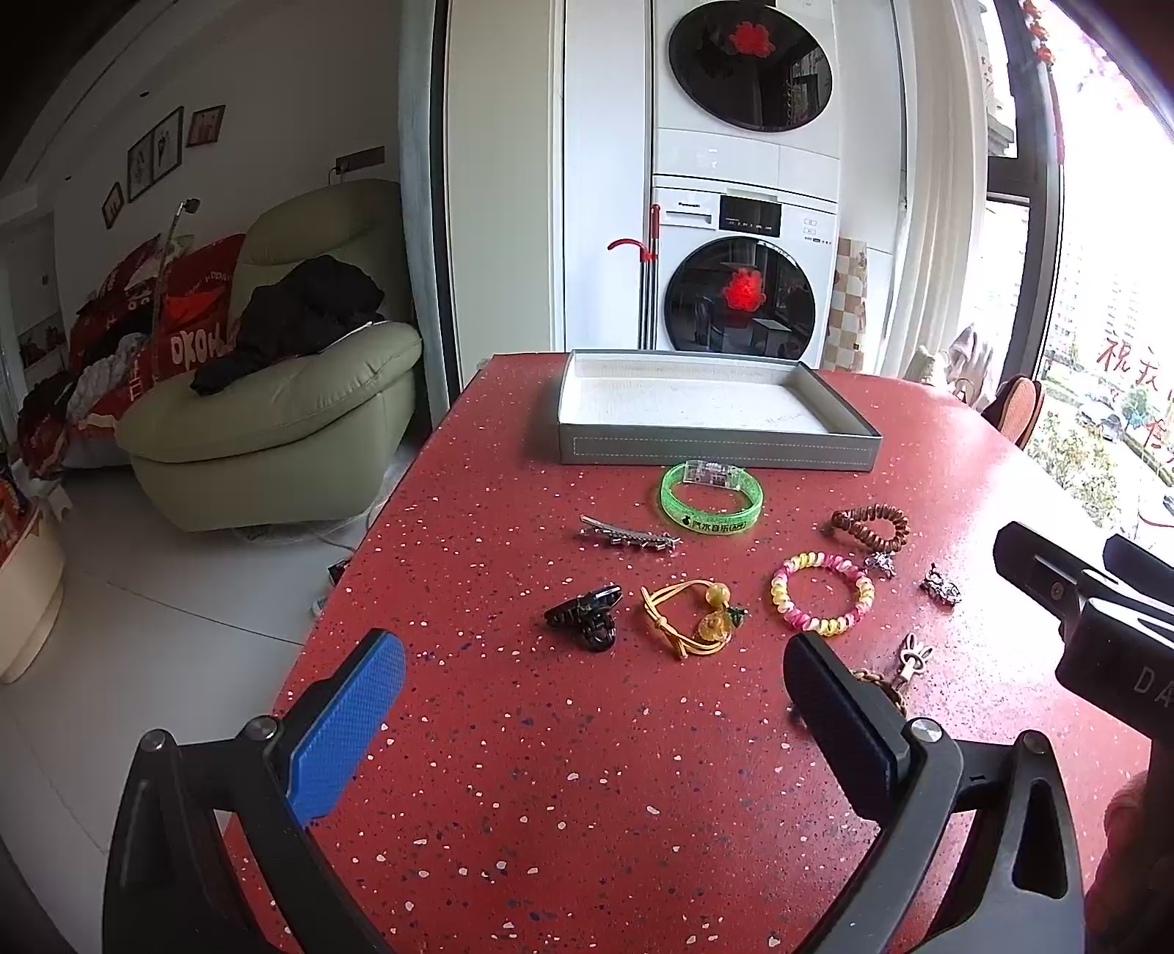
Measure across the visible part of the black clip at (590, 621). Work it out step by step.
True size ≈ 3.0 cm
Edges: (580, 596), (602, 651)
Size in the image = √((602 - 580)² + (651 - 596)²) = 59 px
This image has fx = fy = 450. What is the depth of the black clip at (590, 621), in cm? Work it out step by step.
Depth = focal length × true size / size in the image = 450 × 3.0 / 59 = 22.9 cm
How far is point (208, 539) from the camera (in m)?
1.07
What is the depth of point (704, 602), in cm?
24.5
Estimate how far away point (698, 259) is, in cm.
118.3
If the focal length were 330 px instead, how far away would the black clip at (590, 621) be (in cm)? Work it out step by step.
Depth = focal length × true size / size in the image = 330 × 3.0 / 59 = 16.8 cm
